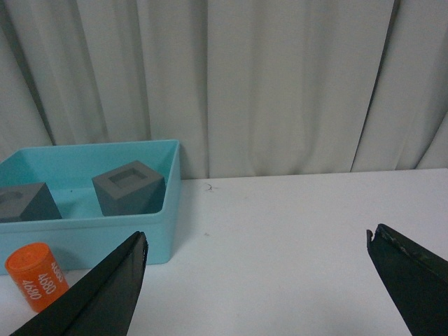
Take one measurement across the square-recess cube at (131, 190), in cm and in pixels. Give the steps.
True size ≈ 11.9 cm
Opposite edges: (98, 200), (164, 181)
Size in pixels = √((164 − 98)² + (200 − 181)²) = 69 px
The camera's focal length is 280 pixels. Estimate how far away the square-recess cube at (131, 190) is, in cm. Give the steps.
Distance from the camera = focal length × true size / size in pixels = 280 × 11.9 / 69 = 48.3 cm
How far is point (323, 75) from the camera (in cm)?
50.2
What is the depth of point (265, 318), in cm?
34.6
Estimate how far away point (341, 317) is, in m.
0.345
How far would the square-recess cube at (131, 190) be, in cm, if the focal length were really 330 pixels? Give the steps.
Distance from the camera = focal length × true size / size in pixels = 330 × 11.9 / 69 = 56.9 cm
